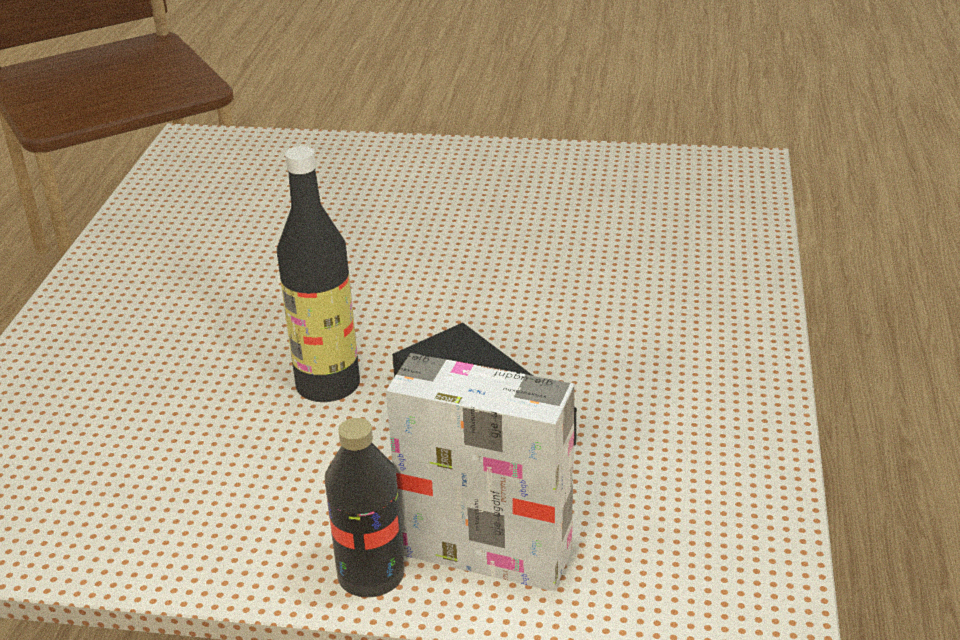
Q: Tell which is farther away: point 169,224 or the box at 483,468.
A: point 169,224
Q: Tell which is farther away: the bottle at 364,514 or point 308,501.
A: point 308,501
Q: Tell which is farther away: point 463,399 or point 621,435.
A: point 621,435
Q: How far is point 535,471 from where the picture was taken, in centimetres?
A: 113.5cm
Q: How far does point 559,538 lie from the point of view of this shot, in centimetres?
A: 119.3cm
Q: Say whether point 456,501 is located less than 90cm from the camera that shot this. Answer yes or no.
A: no
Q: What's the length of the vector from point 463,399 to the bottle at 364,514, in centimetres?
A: 14.2cm
